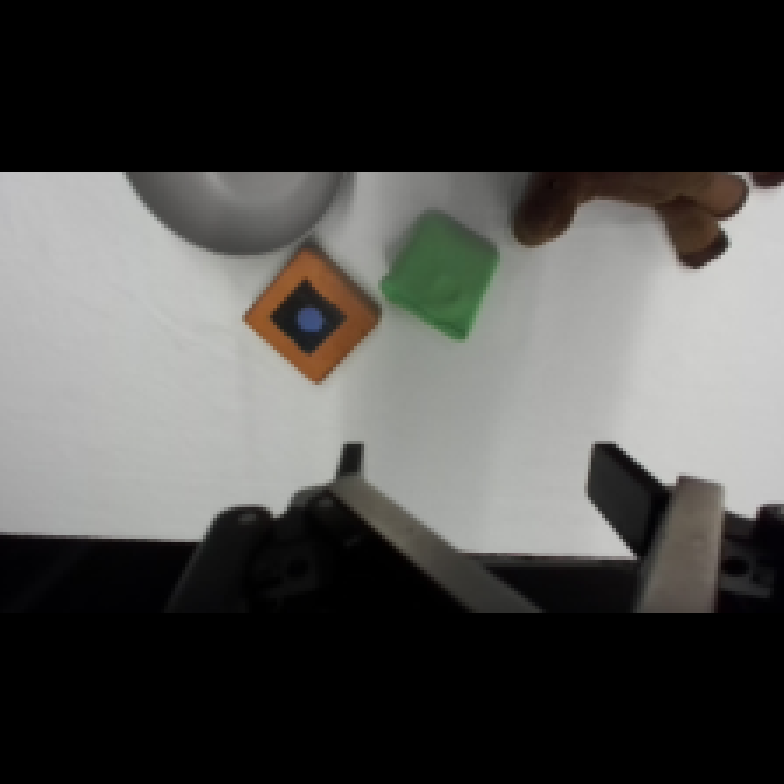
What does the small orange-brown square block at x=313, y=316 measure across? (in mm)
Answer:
~85 mm
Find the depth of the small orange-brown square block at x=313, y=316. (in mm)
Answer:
~380 mm
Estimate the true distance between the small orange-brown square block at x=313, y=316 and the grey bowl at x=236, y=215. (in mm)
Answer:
~111 mm
